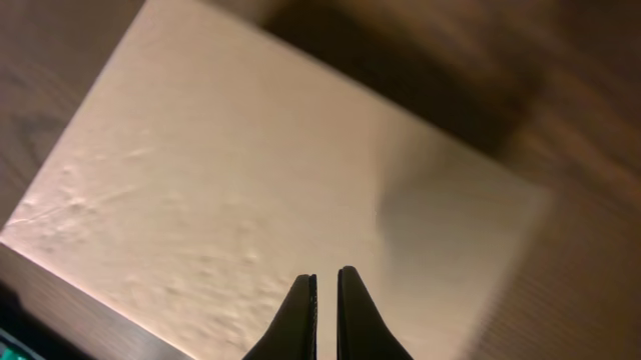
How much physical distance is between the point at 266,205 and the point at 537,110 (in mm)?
199

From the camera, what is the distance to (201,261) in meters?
0.140

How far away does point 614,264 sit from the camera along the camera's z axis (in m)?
0.231

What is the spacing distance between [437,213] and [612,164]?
0.559ft

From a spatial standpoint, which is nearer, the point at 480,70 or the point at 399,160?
the point at 399,160

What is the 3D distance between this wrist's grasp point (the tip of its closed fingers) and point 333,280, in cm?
5.0

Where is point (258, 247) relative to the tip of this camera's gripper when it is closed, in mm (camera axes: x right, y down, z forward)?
(-25, -5, 47)

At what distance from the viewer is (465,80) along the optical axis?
0.225 meters

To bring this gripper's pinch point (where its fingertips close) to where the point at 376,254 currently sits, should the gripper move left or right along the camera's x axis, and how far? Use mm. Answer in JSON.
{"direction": "right", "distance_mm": 27}

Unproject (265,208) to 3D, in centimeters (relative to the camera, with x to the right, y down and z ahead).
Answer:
(-2.3, 1.3, 14.3)

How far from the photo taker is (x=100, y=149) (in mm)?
140

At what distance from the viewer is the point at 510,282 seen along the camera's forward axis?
0.798 feet

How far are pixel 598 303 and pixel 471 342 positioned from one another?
0.095 m

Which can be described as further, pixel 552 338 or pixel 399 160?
pixel 552 338

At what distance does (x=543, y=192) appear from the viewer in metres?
0.230

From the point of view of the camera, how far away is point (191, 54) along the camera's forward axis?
0.470ft

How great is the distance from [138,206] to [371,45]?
181 millimetres

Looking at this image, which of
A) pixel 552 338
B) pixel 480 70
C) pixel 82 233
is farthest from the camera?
pixel 552 338

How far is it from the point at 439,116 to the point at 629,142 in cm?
12.5

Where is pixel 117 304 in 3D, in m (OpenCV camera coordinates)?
(-0.086, 0.054, 0.138)

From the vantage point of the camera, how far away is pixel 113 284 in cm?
13.8

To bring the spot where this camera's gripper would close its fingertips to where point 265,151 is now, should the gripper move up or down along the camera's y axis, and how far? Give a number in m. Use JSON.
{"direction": "up", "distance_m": 0.047}

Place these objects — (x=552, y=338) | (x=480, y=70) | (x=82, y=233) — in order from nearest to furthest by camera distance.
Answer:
(x=82, y=233), (x=480, y=70), (x=552, y=338)

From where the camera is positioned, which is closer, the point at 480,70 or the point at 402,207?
the point at 402,207

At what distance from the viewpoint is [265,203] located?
0.143 meters

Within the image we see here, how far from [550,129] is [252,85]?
20.5cm

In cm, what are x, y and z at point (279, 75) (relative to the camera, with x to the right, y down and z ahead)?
(-1.7, -4.6, 14.3)
